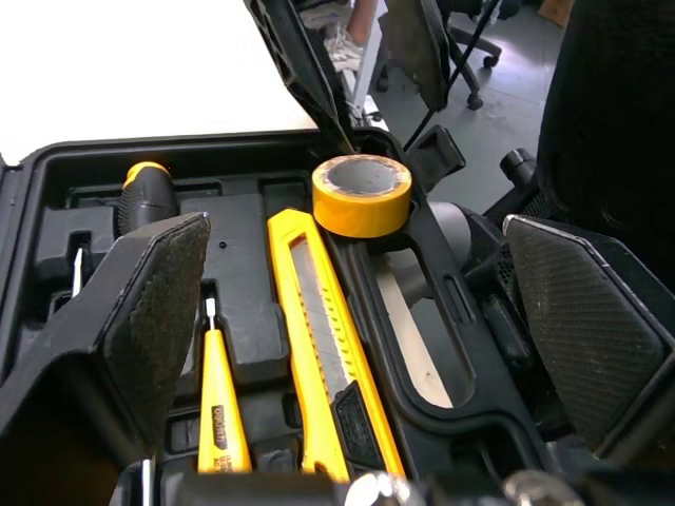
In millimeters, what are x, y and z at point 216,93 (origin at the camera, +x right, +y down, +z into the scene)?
(-94, -124, 322)

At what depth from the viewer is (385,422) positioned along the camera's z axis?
0.16 meters

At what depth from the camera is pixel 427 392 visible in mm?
172

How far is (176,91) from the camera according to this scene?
0.32 m

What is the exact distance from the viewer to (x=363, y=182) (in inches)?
8.44

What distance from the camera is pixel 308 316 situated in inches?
7.18

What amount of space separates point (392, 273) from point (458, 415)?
7.6cm

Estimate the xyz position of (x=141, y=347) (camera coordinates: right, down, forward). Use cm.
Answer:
(-3.0, 1.5, 6.3)

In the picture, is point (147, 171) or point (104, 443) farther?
point (147, 171)

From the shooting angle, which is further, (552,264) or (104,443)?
(552,264)

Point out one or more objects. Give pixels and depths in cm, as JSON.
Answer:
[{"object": "yellow utility knife", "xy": [326, 347], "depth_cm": 17.4}]

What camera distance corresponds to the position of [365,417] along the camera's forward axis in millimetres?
157

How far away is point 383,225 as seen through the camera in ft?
0.68

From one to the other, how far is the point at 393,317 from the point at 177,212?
12.2 cm

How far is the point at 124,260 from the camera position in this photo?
67 millimetres

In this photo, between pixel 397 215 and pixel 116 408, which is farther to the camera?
pixel 397 215

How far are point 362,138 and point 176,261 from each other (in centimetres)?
20.9
